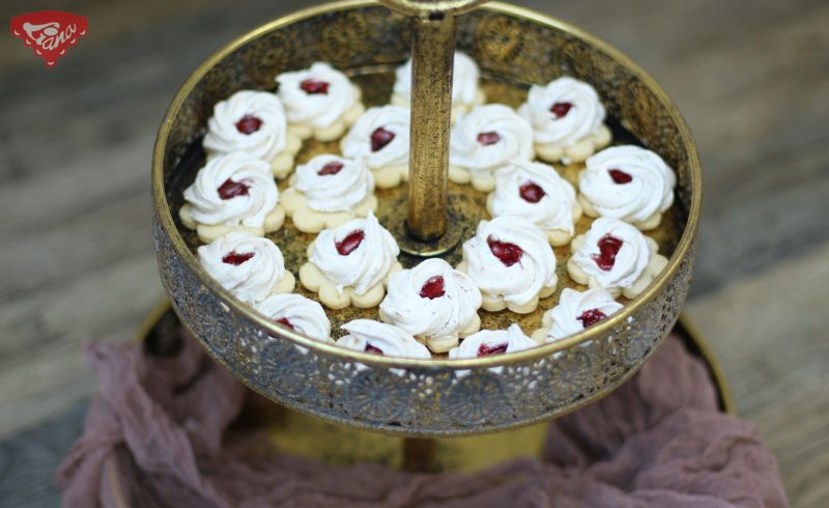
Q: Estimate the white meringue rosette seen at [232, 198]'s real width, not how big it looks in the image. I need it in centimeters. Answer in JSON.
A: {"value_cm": 4.4}
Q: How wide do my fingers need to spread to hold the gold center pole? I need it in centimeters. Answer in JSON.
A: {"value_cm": 1.5}
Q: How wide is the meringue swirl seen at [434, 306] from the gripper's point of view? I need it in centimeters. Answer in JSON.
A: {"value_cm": 4.0}
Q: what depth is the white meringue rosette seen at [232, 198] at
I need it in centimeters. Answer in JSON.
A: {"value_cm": 70.5}
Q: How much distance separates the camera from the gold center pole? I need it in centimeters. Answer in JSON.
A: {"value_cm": 66.6}
